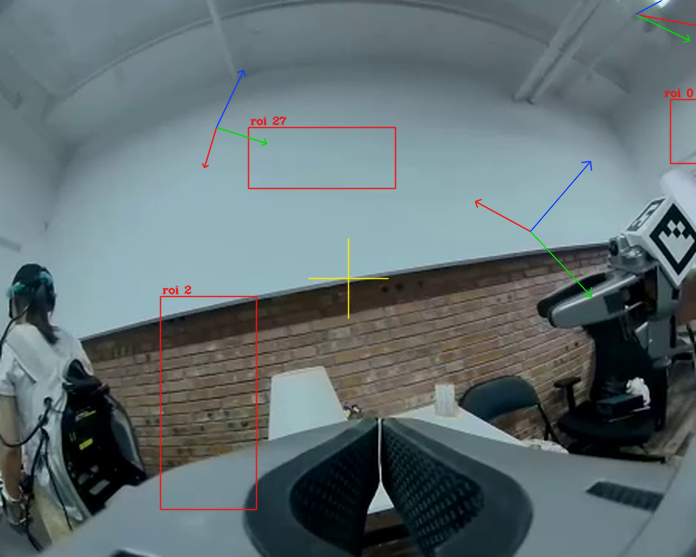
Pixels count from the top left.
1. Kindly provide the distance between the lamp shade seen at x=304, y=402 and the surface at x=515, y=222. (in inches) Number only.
53.6
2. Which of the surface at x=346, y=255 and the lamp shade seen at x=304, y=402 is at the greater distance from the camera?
surface at x=346, y=255
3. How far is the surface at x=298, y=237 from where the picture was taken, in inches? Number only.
42.3
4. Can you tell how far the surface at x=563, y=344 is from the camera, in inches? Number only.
42.7
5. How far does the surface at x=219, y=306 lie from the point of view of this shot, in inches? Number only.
40.2
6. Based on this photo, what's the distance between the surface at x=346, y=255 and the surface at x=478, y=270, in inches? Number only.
29.3
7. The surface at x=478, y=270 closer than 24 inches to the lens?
no
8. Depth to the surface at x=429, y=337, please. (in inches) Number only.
43.4
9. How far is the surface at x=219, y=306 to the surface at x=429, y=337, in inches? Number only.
40.4
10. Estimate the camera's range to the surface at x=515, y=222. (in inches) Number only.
44.4
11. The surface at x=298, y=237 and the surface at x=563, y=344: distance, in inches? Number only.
65.9
